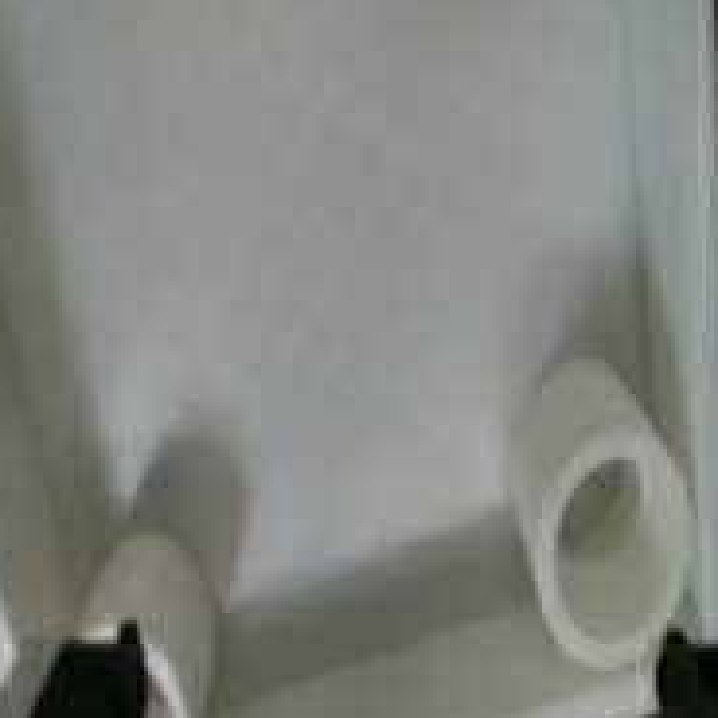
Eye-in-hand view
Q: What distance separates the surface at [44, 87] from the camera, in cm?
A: roughly 14.2 cm
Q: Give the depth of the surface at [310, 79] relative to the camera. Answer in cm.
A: roughly 14.1 cm
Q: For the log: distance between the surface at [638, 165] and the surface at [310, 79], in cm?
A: roughly 7.7 cm
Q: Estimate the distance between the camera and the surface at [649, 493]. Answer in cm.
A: roughly 14.1 cm
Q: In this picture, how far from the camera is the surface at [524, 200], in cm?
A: roughly 14.6 cm
